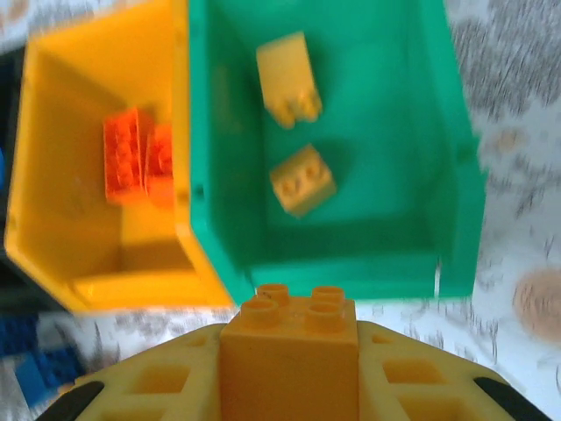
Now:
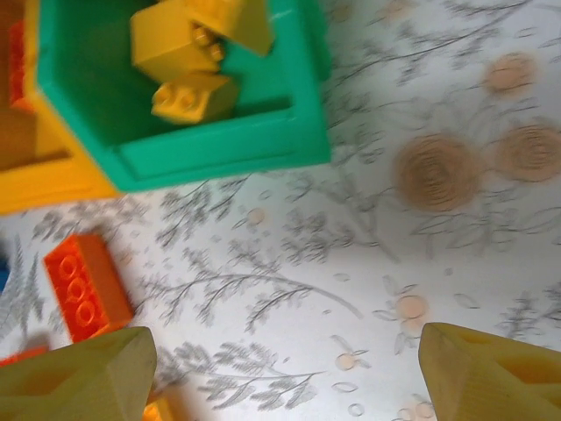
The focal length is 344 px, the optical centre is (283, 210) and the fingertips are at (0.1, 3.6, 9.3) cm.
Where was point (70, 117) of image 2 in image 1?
[214, 253]
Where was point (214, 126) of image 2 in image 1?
[356, 258]
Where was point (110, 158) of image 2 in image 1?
[240, 282]
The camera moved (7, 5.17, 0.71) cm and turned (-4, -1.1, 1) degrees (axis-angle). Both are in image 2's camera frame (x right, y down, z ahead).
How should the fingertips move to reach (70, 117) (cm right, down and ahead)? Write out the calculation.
Same point in image 1: (214, 253)
Lens distortion: small
Corrected for the turn = (214, 253) rotated by (4, 1.1, -1) degrees = (222, 230)
Parallax in x = 222 - 70 = 152 px
Pixels from centre = 222 - 283 = -61 px
Depth = (focal length * move right - pixels from centre * move ahead) / parallax = (344 * 7 - (-61) * 0.71) / 152 = (2408 - (-43.31)) / 152 = 2451.31 / 152 = 16.1 cm
Right of the camera = (x - centre x) * depth / focal length = (70 - 283) * 16.1 / 344 = -10.0 cm
Down from the camera = (y - centre y) * depth / focal length = (117 - 210) * 16.1 / 344 = -4.4 cm
From the fingertips = (right, down, depth) - fingertips = (-10.0, -4.4, 16.1) - (0.1, 3.6, 9.3) = (-10.1, -8.0, 6.8) cm
Between the fingers? no
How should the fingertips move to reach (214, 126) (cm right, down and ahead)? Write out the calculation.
Same point in image 1: (356, 258)
Lens distortion: small
Corrected for the turn = (356, 258) rotated by (4, 1.1, -1) degrees = (363, 233)
Parallax in x = 363 - 214 = 149 px
Pixels from centre = 363 - 283 = 80 px
Depth = (focal length * move right - pixels from centre * move ahead) / parallax = (344 * 7 - 80 * 0.71) / 149 = (2408 - 56.8) / 149 = 2351.2 / 149 = 15.8 cm
Right of the camera = (x - centre x) * depth / focal length = (214 - 283) * 15.8 / 344 = -3.2 cm
Down from the camera = (y - centre y) * depth / focal length = (126 - 210) * 15.8 / 344 = -3.9 cm
From the fingertips = (right, down, depth) - fingertips = (-3.2, -3.9, 15.8) - (0.1, 3.6, 9.3) = (-3.3, -7.5, 6.5) cm
Between the fingers? no
